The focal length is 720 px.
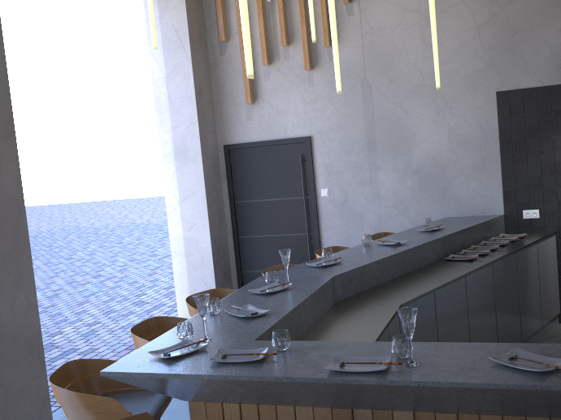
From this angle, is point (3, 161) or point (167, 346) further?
point (3, 161)

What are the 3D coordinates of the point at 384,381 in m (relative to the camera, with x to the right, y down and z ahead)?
(0.39, 0.65, 2.76)

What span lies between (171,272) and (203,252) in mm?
4829

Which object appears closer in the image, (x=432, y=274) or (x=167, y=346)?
(x=167, y=346)

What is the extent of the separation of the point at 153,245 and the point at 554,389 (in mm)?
14330

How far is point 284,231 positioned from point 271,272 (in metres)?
3.22

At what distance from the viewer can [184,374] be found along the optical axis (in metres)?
3.04

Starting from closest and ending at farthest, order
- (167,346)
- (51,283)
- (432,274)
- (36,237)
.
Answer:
(167,346), (432,274), (51,283), (36,237)

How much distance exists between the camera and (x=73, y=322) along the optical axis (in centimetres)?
931

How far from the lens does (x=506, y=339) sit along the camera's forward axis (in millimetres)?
6084

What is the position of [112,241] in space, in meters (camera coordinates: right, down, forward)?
(-4.21, 0.80, 17.90)

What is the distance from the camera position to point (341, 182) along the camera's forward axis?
7697 mm

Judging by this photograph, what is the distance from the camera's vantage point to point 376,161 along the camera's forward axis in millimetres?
7556

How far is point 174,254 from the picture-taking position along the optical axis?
795 centimetres

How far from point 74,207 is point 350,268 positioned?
29.1 m

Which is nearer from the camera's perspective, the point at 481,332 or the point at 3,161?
the point at 3,161

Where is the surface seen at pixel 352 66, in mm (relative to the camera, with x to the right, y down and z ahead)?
(742, -1490, 7513)

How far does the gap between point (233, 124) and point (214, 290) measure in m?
3.29

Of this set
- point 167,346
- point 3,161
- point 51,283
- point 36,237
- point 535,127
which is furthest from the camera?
point 36,237

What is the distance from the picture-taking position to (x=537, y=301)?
6.66 metres

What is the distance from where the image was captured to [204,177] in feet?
25.3

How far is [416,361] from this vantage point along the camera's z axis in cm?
294

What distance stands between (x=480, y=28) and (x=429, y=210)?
1.84 meters
